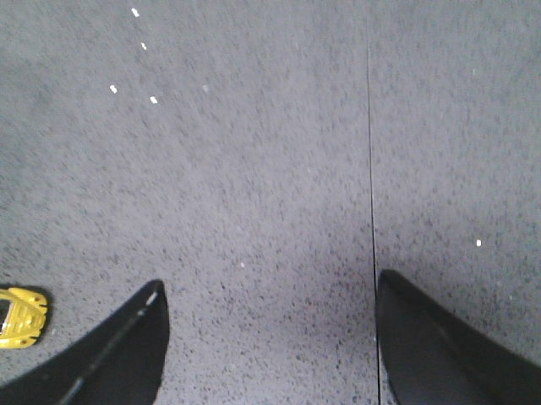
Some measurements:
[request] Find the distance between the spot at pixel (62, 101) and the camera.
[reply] 419 mm from the camera.
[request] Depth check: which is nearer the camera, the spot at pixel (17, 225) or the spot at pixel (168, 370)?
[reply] That would be the spot at pixel (168, 370).
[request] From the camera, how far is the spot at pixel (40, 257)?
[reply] It's 361 mm away.
